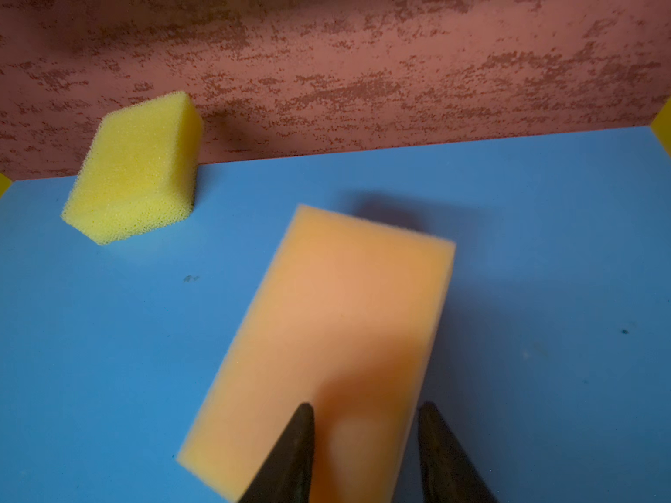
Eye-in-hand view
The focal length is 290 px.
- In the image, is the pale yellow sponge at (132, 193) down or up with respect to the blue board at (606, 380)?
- Up.
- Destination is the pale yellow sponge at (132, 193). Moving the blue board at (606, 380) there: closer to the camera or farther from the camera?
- Farther.
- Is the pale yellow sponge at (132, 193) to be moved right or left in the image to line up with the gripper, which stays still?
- Right.
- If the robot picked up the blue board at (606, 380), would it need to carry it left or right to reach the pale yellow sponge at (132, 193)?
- Left.
